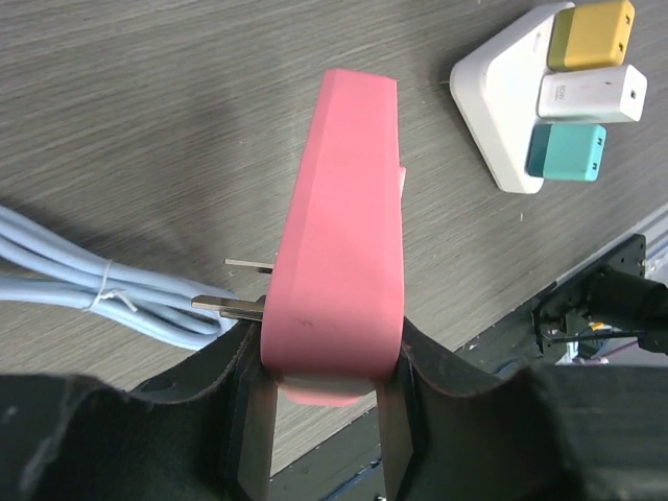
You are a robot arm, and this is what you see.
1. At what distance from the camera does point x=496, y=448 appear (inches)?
2 in
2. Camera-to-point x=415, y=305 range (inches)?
14 in
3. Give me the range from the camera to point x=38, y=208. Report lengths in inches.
8 in
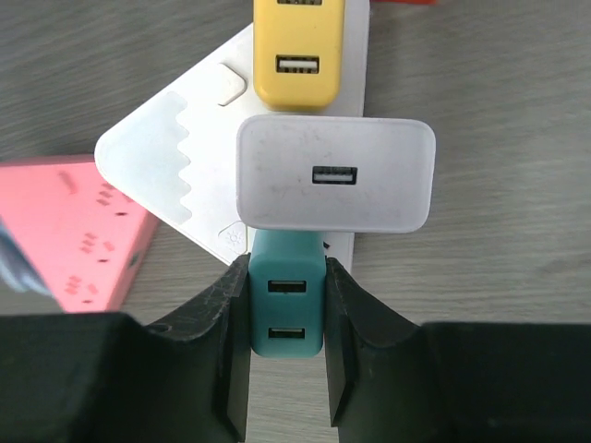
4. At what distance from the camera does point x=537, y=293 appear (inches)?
8 in
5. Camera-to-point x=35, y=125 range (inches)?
11 in
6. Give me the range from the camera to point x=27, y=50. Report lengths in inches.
10 in
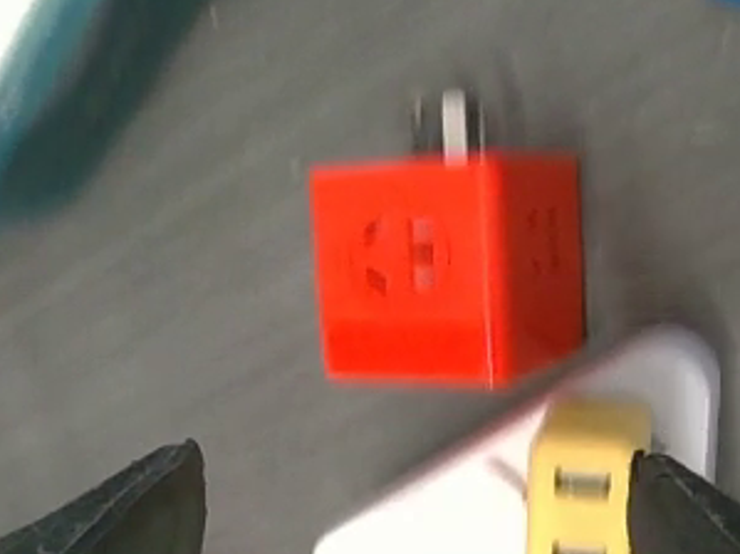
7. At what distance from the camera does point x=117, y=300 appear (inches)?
16 in
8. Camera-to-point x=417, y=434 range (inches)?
13 in
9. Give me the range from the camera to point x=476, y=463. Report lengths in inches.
11 in
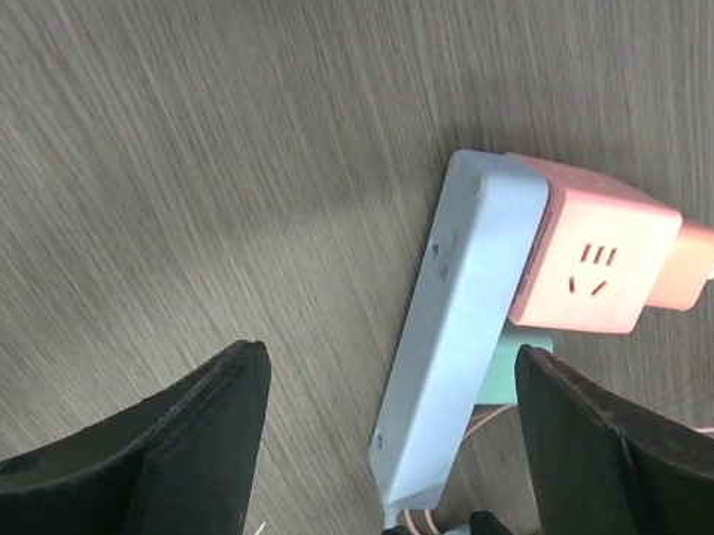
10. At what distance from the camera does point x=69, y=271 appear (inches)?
10 in
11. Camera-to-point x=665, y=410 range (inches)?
14 in
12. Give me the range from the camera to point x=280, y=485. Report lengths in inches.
12 in
